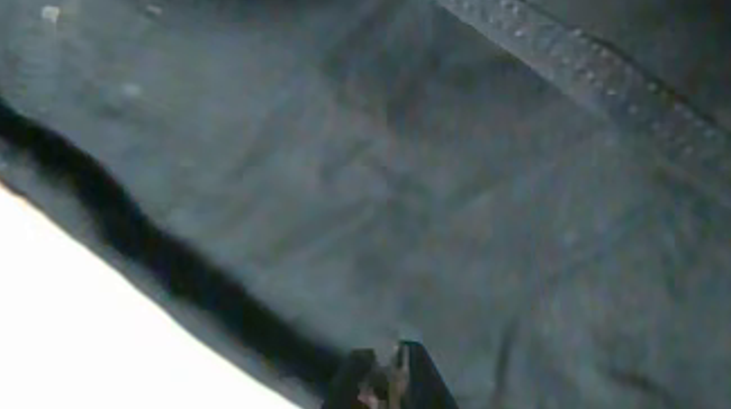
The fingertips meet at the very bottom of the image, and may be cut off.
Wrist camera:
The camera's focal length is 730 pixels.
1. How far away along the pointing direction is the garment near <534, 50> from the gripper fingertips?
121 mm.
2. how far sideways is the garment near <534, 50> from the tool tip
Right: 42 mm.
